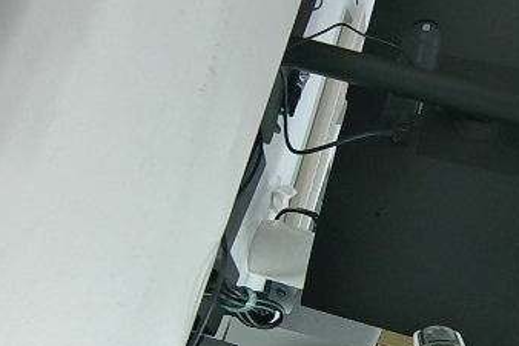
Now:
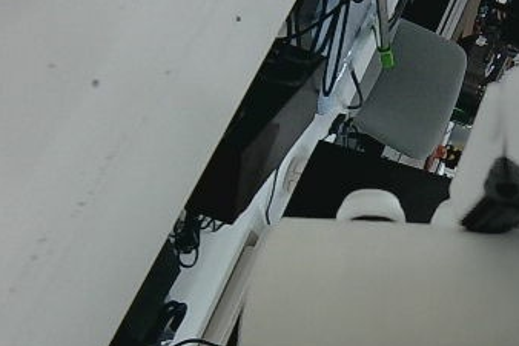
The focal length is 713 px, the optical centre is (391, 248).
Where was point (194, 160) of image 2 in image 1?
out of view
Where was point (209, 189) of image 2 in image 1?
out of view
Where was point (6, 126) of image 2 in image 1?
out of view
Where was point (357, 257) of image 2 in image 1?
out of view
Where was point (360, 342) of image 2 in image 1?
out of view
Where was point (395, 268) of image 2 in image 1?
out of view
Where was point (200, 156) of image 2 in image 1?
out of view
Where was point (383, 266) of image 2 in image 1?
out of view
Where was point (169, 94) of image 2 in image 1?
out of view
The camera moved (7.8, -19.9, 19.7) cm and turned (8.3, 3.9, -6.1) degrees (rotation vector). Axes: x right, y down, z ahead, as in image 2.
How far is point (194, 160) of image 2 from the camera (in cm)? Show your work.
Same point in image 1: out of view, so can't triangulate
Estimated depth ≈ 49.1 cm
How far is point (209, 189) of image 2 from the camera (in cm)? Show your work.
Same point in image 1: out of view, so can't triangulate
Estimated depth ≈ 61.2 cm
